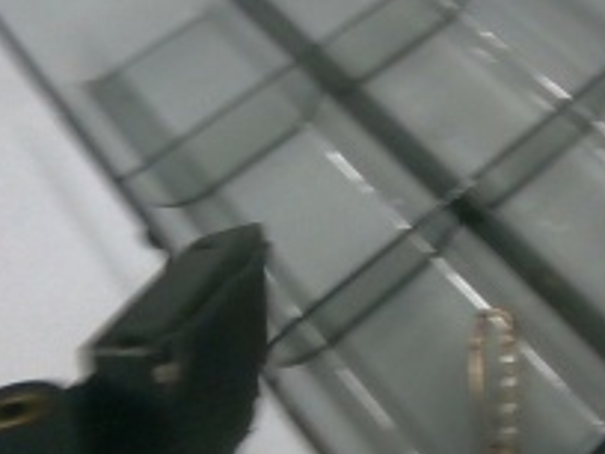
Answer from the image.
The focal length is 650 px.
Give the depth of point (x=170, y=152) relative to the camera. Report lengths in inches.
6.9 inches
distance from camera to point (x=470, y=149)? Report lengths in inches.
7.1 inches
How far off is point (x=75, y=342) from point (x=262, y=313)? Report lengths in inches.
4.2 inches
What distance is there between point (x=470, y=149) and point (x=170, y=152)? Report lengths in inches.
3.2 inches
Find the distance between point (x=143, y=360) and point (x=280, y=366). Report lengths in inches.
4.1 inches
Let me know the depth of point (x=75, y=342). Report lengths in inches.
7.2 inches
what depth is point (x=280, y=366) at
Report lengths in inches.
6.5 inches
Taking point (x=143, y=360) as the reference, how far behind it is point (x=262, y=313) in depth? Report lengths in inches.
1.0 inches
